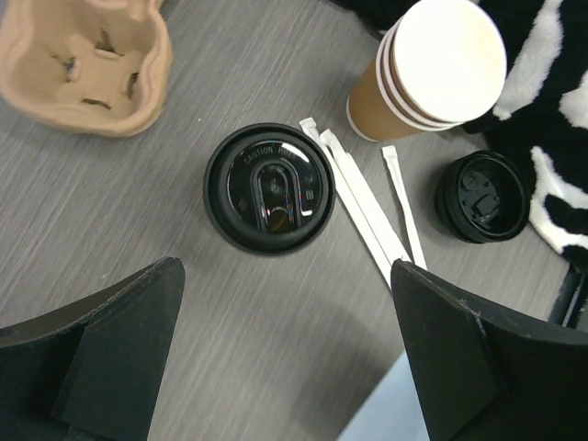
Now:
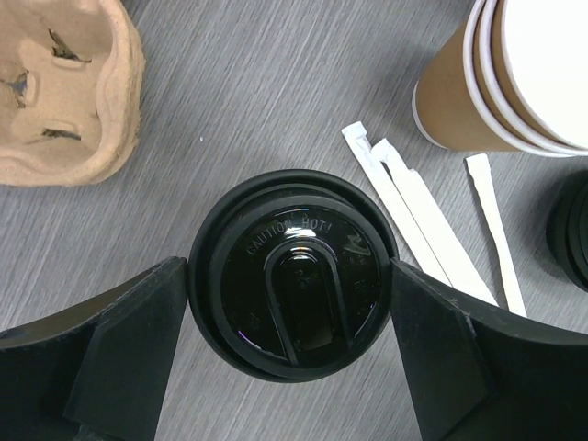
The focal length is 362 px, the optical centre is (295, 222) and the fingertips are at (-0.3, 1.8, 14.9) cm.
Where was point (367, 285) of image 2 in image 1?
[313, 194]
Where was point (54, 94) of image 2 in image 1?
[94, 75]
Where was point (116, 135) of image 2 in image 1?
[154, 101]
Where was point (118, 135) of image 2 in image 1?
[155, 101]
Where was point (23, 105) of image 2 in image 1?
[68, 80]
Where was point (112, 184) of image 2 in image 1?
[128, 147]
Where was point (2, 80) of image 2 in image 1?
[59, 59]
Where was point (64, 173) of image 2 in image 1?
[112, 123]
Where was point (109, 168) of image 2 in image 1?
[143, 124]
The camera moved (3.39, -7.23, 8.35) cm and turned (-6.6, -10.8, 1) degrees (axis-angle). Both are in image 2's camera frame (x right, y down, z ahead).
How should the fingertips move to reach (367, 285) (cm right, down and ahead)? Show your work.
In image 1: (313, 194)
Lens distortion: small
Corrected for the turn = (313, 194) rotated by (6.6, 10.8, -1) degrees = (383, 149)
Shift in y = 149 − 285 = -136 px
Pixels from centre = 149 − 222 = -73 px
Depth = (focal length × move down − pixels from centre × move ahead) ÷ shift = (362 × (-7.23) − (-73) × 8.35) ÷ (-136) = (-2617.26 − (-609.55)) ÷ (-136) = -2007.71 ÷ (-136) = 14.8 cm
Right of the camera = (x − centre x) × depth ÷ focal length = (367 − 295) × 14.8 ÷ 362 = 2.9 cm
Down from the camera = (y − centre y) × depth ÷ focal length = (285 − 222) × 14.8 ÷ 362 = 2.6 cm
Offset = (right, down, depth) − fingertips = (2.9, 2.6, 14.8) − (-0.3, 1.8, 14.9) = (3.2, 0.8, -0.1) cm
Would closing now pinch that exact spot? maybe
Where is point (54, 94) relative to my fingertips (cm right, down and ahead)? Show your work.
In image 1: (94, 75)
Lens distortion: small
Corrected for the turn = (94, 75) rotated by (6.6, 10.8, -1) degrees = (165, 42)
Shift in x = 165 − 54 = 111 px
Pixels from centre = 165 − 295 = -130 px
Depth = (focal length × move right − pixels from centre × move ahead) ÷ shift = (362 × 3.39 − (-130) × 8.35) ÷ 111 = (1227.18 − (-1085.5)) ÷ 111 = 2312.68 ÷ 111 = 20.8 cm
Right of the camera ≈ -14.0 cm
Down from the camera ≈ -7.5 cm
Offset = (right, down, depth) − fingertips = (-14.0, -7.5, 20.8) − (-0.3, 1.8, 14.9) = (-13.7, -9.3, 5.9) cm
Would closing now pinch that exact spot? no
